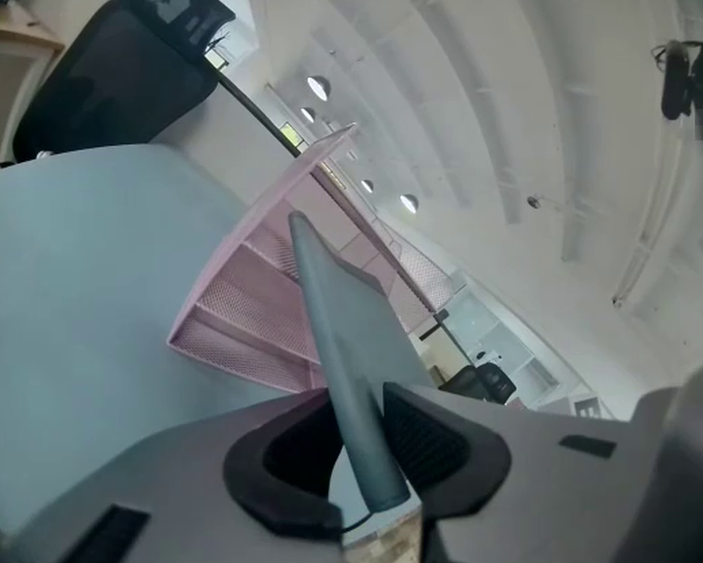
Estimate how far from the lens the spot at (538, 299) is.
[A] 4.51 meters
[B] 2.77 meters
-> B
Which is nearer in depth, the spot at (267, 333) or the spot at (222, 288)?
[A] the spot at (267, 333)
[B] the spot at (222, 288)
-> B
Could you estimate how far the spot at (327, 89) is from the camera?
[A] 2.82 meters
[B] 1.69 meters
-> A
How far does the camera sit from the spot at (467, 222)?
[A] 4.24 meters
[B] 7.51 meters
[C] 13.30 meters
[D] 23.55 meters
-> A
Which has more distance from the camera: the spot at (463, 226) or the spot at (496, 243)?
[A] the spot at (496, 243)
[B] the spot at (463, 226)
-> B
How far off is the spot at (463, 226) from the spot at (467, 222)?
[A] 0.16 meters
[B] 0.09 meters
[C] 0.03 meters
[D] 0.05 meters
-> A
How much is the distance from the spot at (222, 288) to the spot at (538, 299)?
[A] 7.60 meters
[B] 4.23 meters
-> B
